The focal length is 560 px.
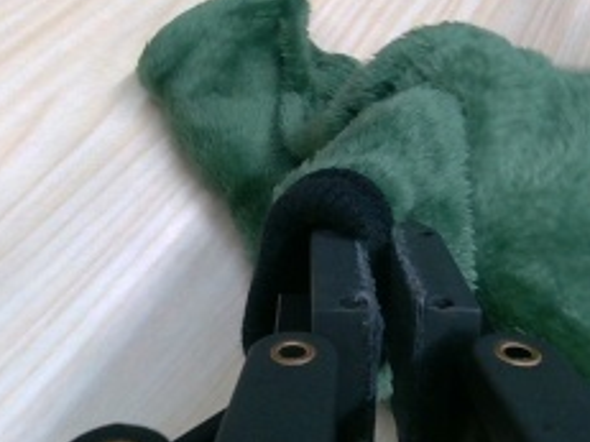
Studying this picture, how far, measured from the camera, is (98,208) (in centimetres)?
19.9

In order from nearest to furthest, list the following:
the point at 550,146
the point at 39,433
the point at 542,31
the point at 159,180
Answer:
the point at 550,146, the point at 39,433, the point at 159,180, the point at 542,31

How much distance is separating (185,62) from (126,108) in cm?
3.1

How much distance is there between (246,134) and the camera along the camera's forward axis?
0.20 metres

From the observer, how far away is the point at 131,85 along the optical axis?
0.752 feet

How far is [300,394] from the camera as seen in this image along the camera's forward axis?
0.206 ft

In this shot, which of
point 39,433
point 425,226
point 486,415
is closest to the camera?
point 486,415

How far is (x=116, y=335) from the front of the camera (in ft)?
0.58

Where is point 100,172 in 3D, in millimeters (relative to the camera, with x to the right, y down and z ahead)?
(-71, -18, 206)

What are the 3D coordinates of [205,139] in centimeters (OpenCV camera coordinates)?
(-3.3, -3.0, 20.7)

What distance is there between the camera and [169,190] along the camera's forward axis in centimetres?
20.7

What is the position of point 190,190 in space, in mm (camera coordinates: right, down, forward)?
(-39, -11, 208)

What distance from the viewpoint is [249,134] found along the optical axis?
0.673 ft

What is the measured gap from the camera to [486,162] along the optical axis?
0.383ft

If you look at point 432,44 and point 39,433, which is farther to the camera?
point 39,433

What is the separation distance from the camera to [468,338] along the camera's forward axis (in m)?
0.07

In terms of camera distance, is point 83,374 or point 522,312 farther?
point 83,374

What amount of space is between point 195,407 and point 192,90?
115mm

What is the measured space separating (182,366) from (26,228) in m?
0.07

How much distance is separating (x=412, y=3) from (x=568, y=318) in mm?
221

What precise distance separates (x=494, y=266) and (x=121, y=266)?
12.5cm

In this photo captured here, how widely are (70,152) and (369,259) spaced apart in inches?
6.07
